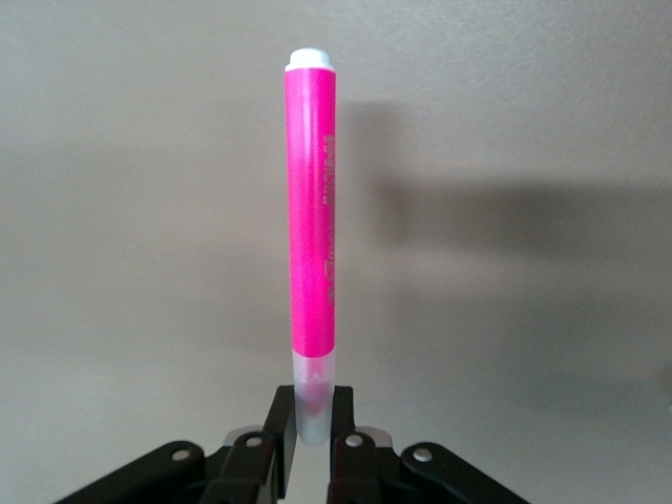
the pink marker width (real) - 13 mm
